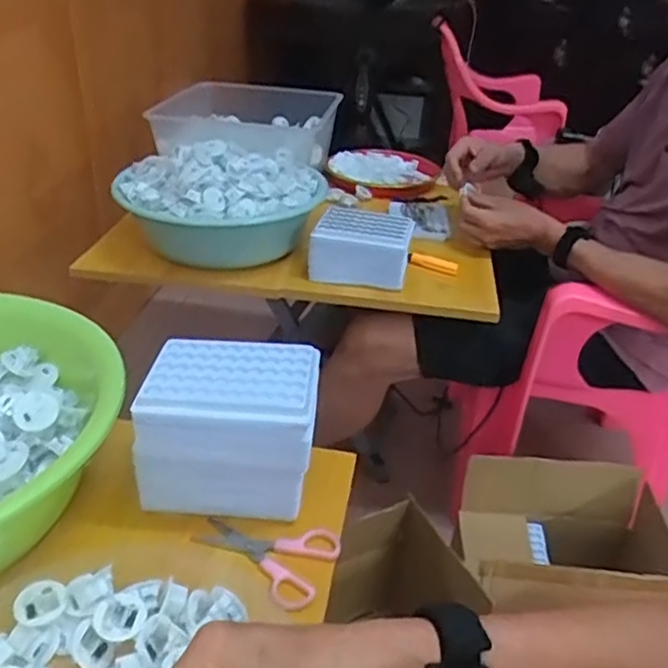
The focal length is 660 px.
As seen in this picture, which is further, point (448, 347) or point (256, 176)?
point (448, 347)

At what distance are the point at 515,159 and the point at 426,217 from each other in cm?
16.3

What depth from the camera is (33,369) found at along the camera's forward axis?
59.5 cm

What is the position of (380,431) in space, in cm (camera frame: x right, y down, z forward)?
(9.0, 18.9, 128.5)

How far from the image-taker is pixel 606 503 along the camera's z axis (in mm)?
1006

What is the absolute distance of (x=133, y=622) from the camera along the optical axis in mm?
435

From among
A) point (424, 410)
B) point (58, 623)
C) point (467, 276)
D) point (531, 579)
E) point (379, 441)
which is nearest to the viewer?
point (58, 623)

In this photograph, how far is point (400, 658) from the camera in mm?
322

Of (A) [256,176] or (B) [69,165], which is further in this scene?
(B) [69,165]

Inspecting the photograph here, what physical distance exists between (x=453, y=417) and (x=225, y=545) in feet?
3.360

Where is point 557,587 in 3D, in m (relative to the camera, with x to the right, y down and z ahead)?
(0.279, 0.317, 0.826)

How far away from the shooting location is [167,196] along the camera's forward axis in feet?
2.699

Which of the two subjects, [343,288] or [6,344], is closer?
[6,344]

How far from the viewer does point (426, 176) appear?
1.207 meters

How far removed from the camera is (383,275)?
2.840 ft

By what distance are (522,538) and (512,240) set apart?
0.465 metres

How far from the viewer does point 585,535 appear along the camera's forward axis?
40.39 inches

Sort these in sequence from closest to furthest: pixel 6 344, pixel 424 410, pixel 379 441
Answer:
pixel 6 344
pixel 379 441
pixel 424 410

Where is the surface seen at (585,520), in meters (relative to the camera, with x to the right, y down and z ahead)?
(0.387, 0.287, 1.018)

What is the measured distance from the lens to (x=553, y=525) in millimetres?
1028

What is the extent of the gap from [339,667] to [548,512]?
78.7 centimetres

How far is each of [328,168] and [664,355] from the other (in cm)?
61.9

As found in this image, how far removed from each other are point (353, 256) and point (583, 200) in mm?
554
